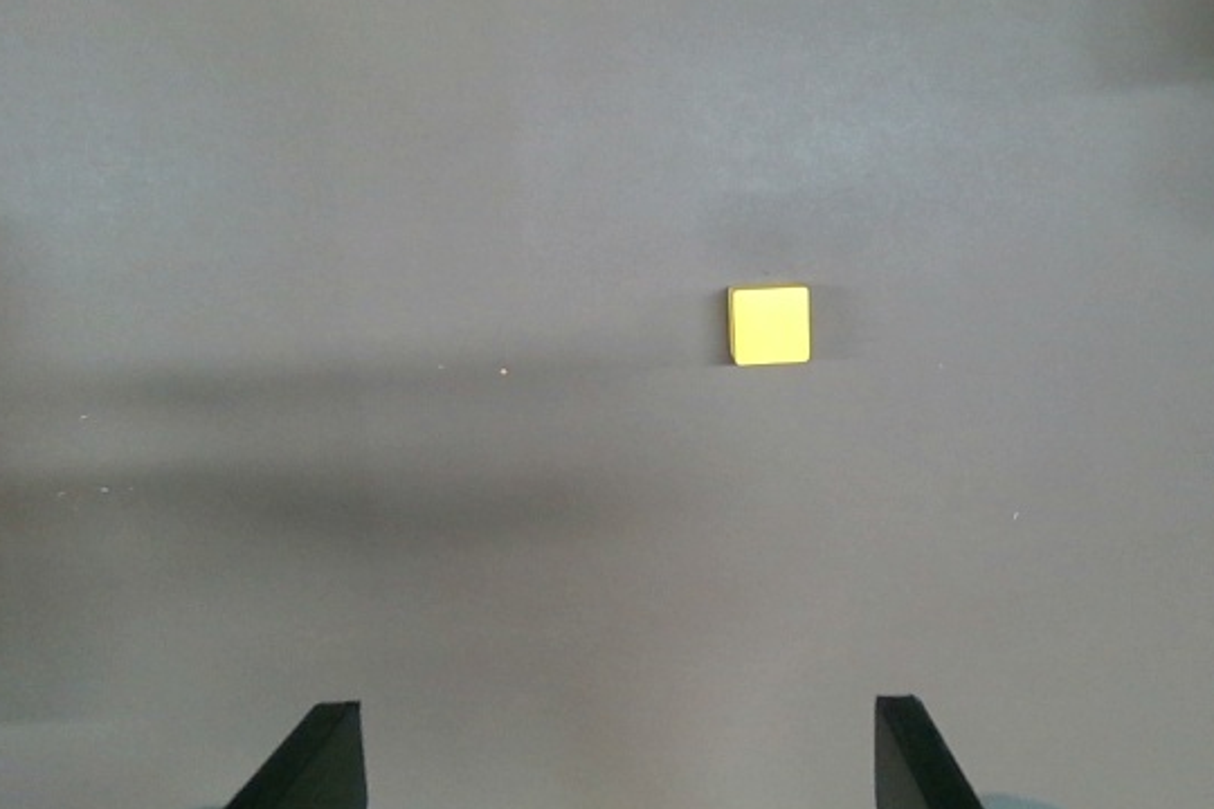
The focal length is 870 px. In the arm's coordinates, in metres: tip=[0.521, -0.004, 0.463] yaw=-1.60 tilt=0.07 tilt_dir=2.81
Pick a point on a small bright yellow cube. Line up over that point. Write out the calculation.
Small bright yellow cube: pixel (769, 317)
Where the gripper would land: (669, 363)
Gap right in the picture ≈ 0.067 m
Gap up in the picture ≈ 0.036 m
Picture right, in the arm's axes = (cos(yaw), sin(yaw)) = (cos(-1.60), sin(-1.60)) = (-0.029, -1.000)
Picture up, in the arm's axes = (-sin(yaw), cos(yaw)) = (1.000, -0.029)
Move = gap right × picture right + gap up × picture up = 0.067 × (-0.029, -1.000) + 0.036 × (1.000, -0.029) = (0.034, -0.068) m
Goal = tip + move = (0.521, -0.004) + (0.034, -0.068) = (0.555, -0.072) m
Distance to move = √(0.034² + (-0.068)²) = 0.076 m
Already lined up (within 0.02 m)? 0.076 ≥ 0.02, so no
